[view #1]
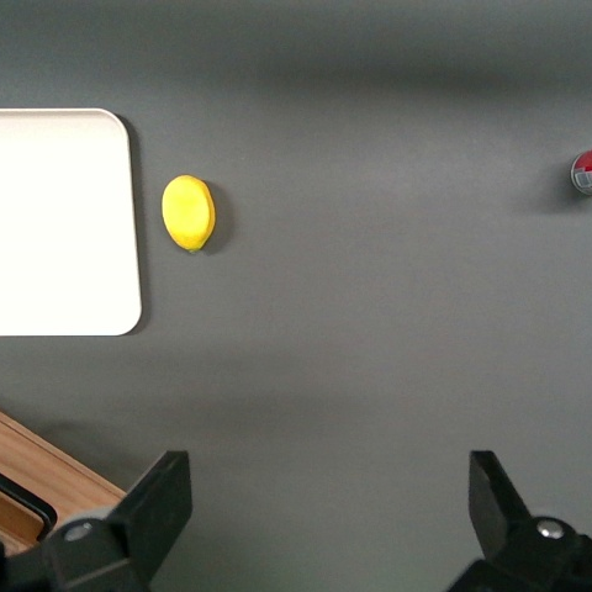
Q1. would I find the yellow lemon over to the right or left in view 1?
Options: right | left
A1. left

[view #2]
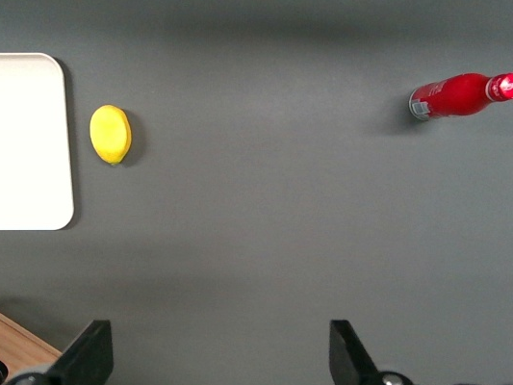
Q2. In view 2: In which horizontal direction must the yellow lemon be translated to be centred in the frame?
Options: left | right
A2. right

